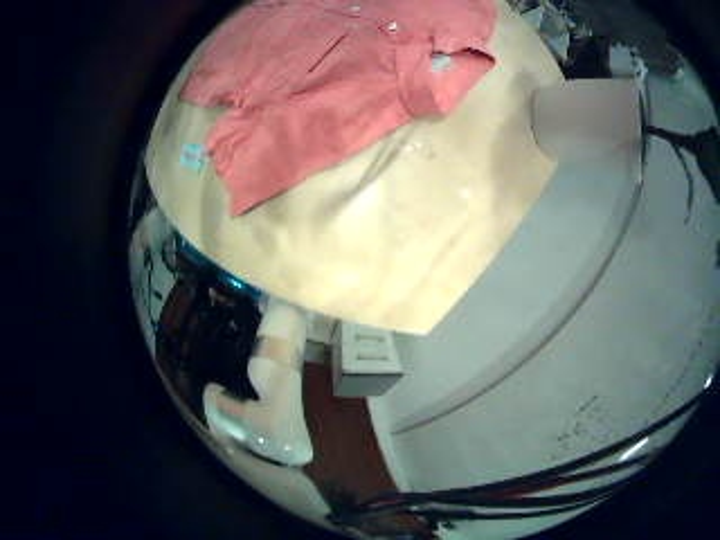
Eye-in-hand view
From the lens, the spot at x=478, y=91 is about 21 cm away.
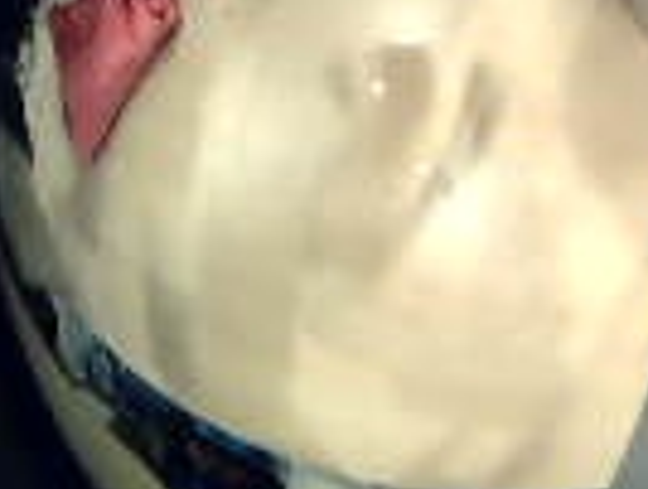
From the lens, the spot at x=573, y=312 is about 30 cm away.
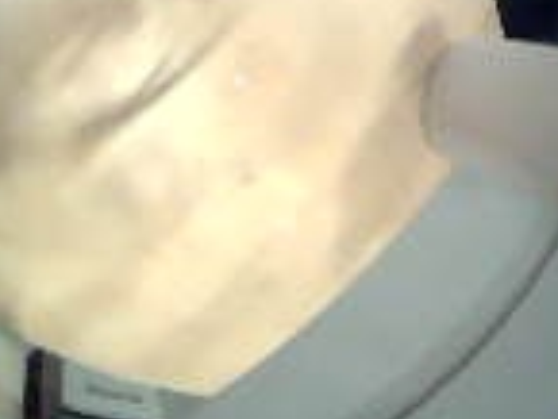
From the lens, the spot at x=213, y=309 is about 36 cm away.
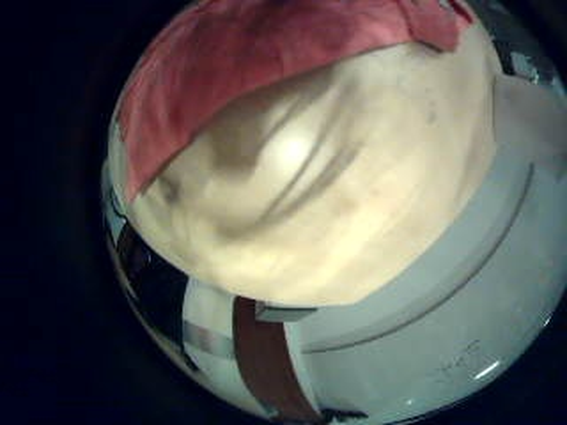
From the lens, the spot at x=248, y=284 is about 13 cm away.
